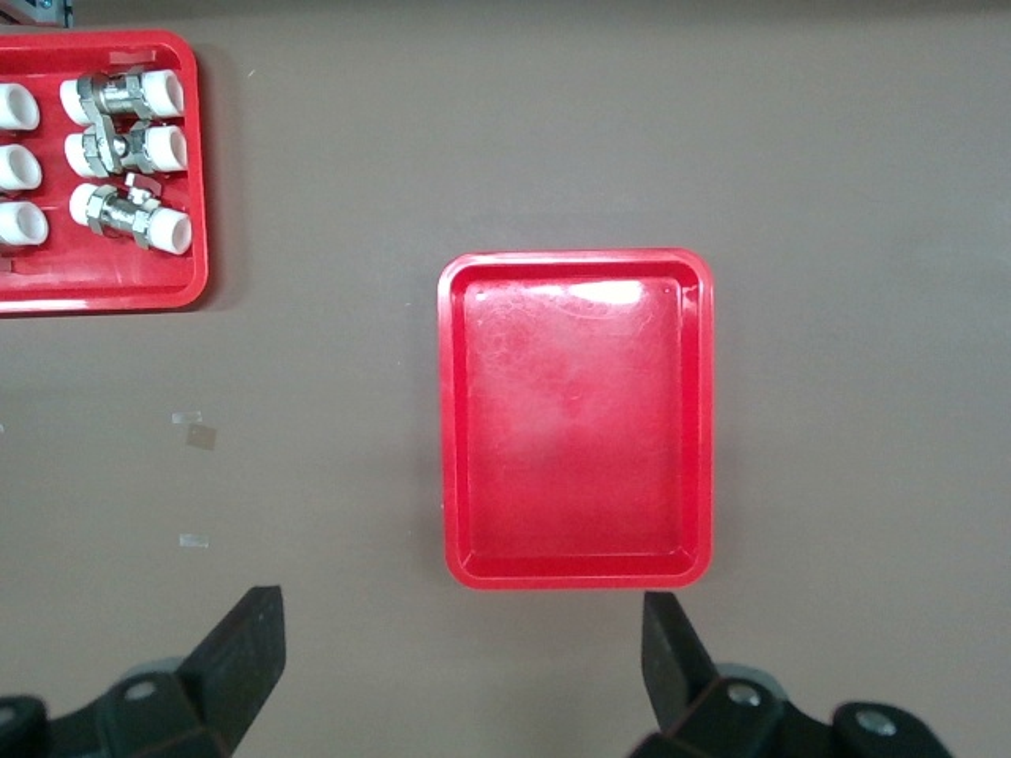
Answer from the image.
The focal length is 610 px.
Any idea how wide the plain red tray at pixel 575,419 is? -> Approximately 10.4 inches
